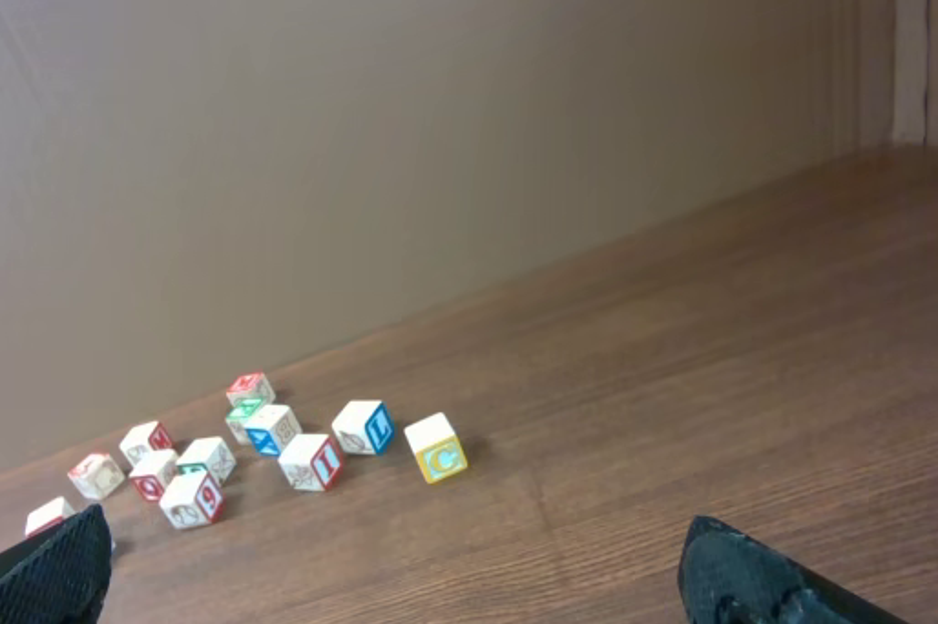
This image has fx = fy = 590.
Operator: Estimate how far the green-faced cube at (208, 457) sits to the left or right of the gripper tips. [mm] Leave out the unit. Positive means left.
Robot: 153
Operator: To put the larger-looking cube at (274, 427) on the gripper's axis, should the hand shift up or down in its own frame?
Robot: down
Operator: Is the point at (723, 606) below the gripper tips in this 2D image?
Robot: yes
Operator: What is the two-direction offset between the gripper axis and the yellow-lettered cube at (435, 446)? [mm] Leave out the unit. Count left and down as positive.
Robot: -24, 157
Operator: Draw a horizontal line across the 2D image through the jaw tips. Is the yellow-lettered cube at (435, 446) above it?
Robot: yes
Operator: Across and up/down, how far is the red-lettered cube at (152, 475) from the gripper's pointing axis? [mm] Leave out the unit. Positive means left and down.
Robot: 202, 240
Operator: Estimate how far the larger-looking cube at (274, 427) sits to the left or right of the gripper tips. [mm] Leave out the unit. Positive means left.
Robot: 101
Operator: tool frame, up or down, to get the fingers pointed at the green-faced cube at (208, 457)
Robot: down
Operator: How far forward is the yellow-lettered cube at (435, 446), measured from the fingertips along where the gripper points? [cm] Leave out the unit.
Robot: 24.4
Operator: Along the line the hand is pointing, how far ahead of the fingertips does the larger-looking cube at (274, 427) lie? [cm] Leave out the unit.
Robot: 33.2
